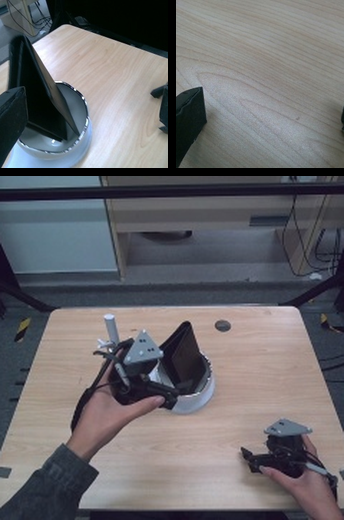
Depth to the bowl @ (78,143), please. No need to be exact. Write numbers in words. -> two hundred forty-four millimetres
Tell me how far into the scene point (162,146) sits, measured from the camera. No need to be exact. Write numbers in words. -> three hundred four millimetres
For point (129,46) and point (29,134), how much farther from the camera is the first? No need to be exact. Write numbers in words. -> two hundred forty-five millimetres
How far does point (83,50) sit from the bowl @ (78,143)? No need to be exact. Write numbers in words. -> three hundred forty-five millimetres
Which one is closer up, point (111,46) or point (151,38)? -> point (111,46)
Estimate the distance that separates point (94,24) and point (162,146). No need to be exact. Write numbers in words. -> one thousand five hundred twenty-two millimetres
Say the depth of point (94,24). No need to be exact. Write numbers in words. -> one thousand six hundred twenty-four millimetres
